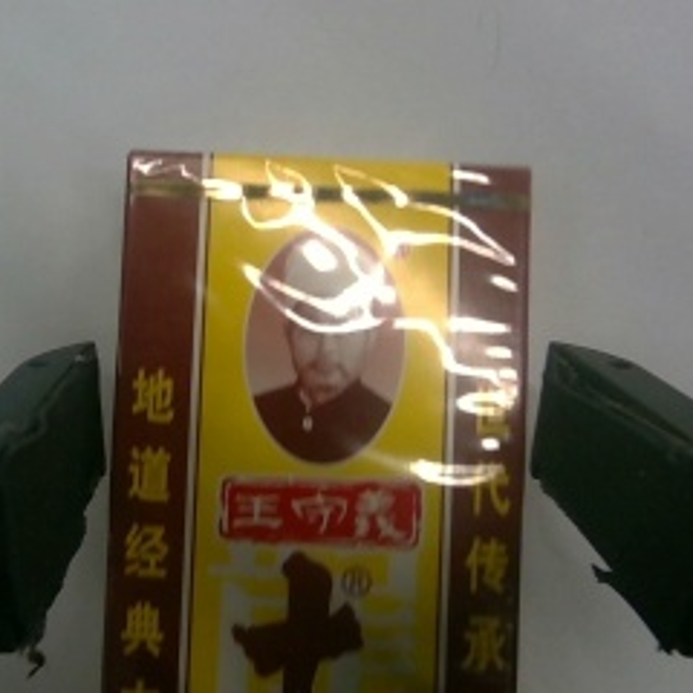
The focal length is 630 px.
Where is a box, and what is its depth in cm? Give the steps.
Location: (319, 472)
Edge pixels: (115, 421), (525, 435)
Span in the image = √((525 - 115)² + (435 - 421)²) = 410 px
Real span ≈ 5.2 cm
Depth = focal length × real span / span in the image = 630 × 5.2 / 410 = 8.0 cm
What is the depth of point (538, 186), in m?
0.114
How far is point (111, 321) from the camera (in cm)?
11.5
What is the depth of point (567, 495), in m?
0.085
